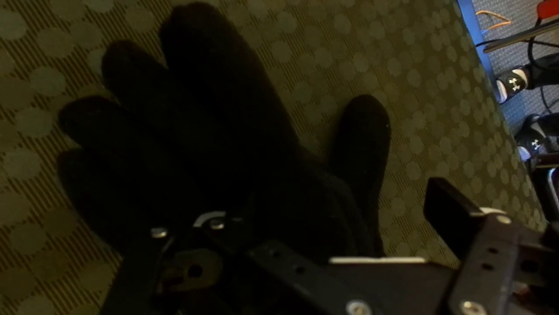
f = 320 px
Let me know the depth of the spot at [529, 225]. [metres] Roughly 0.30 metres.
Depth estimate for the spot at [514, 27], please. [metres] Somewhere near 1.43 metres.
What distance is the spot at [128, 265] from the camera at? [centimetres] Depth: 9 centimetres.
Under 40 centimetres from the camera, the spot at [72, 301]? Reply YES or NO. YES
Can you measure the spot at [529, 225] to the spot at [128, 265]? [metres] Straight line: 0.35 metres.
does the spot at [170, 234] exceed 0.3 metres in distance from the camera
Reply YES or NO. NO
